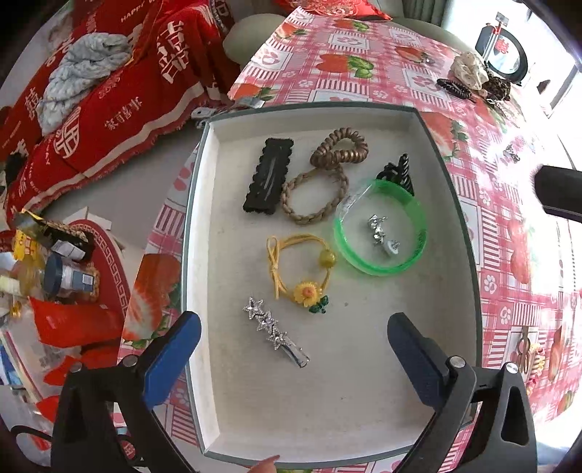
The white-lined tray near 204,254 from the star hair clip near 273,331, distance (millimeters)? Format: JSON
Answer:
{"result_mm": 80}
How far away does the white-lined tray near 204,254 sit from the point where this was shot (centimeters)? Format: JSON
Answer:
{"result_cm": 17}
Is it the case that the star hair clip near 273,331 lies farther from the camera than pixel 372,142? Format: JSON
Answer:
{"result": false}
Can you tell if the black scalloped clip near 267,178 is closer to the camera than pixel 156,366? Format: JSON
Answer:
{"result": false}
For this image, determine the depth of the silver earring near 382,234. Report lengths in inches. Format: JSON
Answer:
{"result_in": 6}
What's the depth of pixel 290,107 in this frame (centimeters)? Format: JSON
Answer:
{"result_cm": 18}
